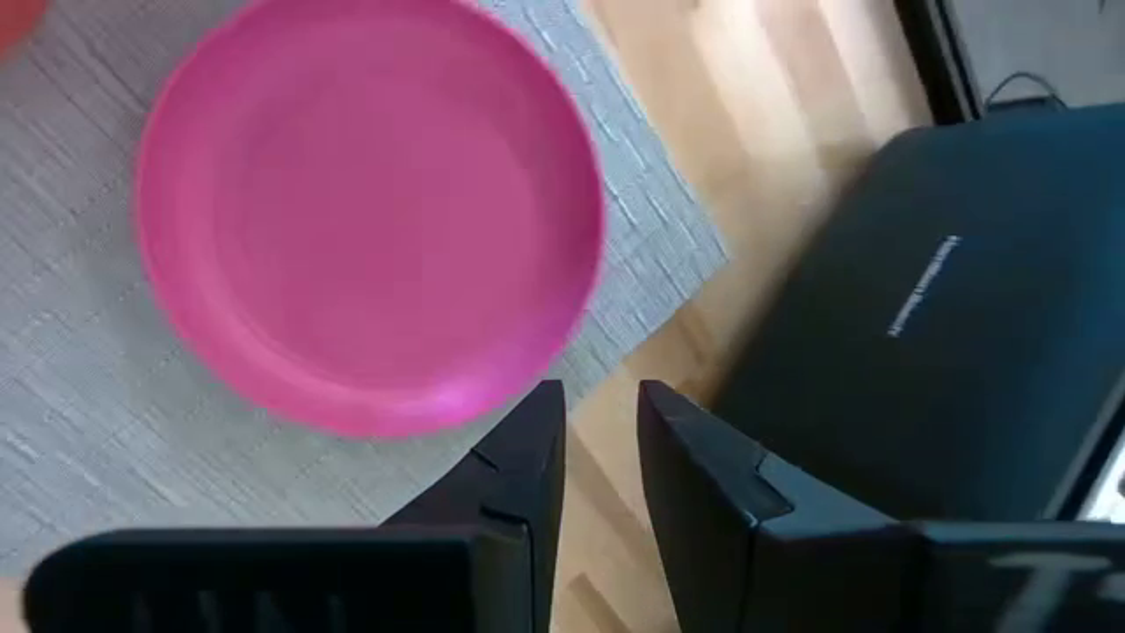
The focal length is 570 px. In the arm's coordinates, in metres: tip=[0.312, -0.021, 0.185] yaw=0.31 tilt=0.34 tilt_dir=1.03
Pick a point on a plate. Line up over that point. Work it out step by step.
Plate: pixel (373, 204)
Spot straight below the gripper: (483, 304)
Error right in the image ~ -0.052 m
Error up in the image ~ 0.048 m
Image right, in the arm's axes = (cos(yaw), sin(yaw)) = (cos(0.31), sin(0.31)) = (0.952, 0.305)
Image up, in the arm's axes = (-sin(yaw), cos(yaw)) = (-0.305, 0.952)
Move = error right * image right + error up * image up = -0.052 * (0.952, 0.305) + 0.048 * (-0.305, 0.952) = (-0.064, 0.030) m
New position = tip + move = (0.312, -0.021) + (-0.064, 0.030) = (0.248, 0.009) m
Distance to move = sqrt((-0.064)**2 + 0.030**2) = 0.071 m
Lined up before moving (within 0.02 m)? 0.071 >= 0.02, so no
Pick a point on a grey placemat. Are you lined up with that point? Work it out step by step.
Grey placemat: pixel (137, 449)
Spot straight below the gripper: (483, 304)
Error right in the image ~ -0.157 m
Error up in the image ~ -0.061 m
Image right, in the arm's axes = (cos(yaw), sin(yaw)) = (cos(0.31), sin(0.31)) = (0.952, 0.305)
Image up, in the arm's axes = (-sin(yaw), cos(yaw)) = (-0.305, 0.952)
Move = error right * image right + error up * image up = -0.157 * (0.952, 0.305) + (-0.061) * (-0.305, 0.952) = (-0.131, -0.106) m
New position = tip + move = (0.312, -0.021) + (-0.131, -0.106) = (0.181, -0.127) m
Distance to move = sqrt((-0.131)**2 + (-0.106)**2) = 0.169 m
Lined up (within 0.02 m)? 0.169 >= 0.02, so no
